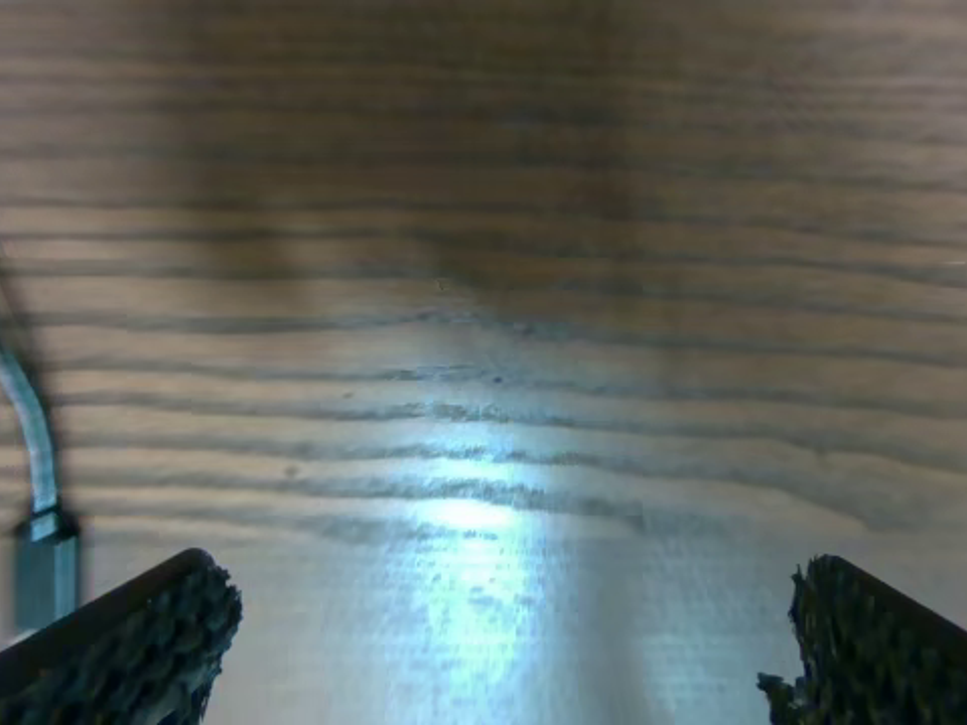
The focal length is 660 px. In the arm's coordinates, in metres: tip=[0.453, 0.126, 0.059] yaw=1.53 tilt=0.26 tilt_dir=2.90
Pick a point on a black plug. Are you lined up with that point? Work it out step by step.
Black plug: at (45, 534)
Where the gripper would land: (501, 447)
Gap right in the image: about -0.111 m
Gap up in the image: about -0.022 m
Image right, in the arm's axes = (cos(yaw), sin(yaw)) = (cos(1.53), sin(1.53)) = (0.041, 0.999)
Image up, in the arm's axes = (-sin(yaw), cos(yaw)) = (-0.999, 0.041)
Move = gap right * image right + gap up * image up = -0.111 * (0.041, 0.999) + (-0.022) * (-0.999, 0.041) = (0.017, -0.112) m
Goal = tip + move = (0.453, 0.126) + (0.017, -0.112) = (0.470, 0.014) m
Length of the move = sqrt(0.017^2 + (-0.112)^2) = 0.113 m
Lined up (within 0.02 m)? 0.113 >= 0.02, so no
